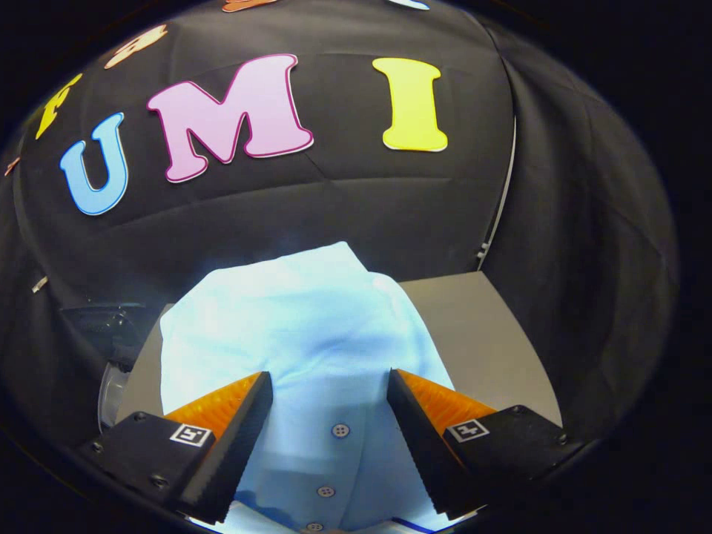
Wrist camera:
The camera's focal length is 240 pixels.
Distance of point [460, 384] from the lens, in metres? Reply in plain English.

It's roughly 0.142 metres from the lens.

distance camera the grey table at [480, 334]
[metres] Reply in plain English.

Roughly 0.173 metres.

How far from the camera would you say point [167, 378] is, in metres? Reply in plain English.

0.129 metres from the camera.

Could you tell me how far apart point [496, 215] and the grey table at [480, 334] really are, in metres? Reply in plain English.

Approximately 0.580 metres.

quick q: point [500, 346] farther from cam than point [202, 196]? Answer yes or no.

no

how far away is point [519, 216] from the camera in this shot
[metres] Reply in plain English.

It's roughly 0.552 metres from the lens.

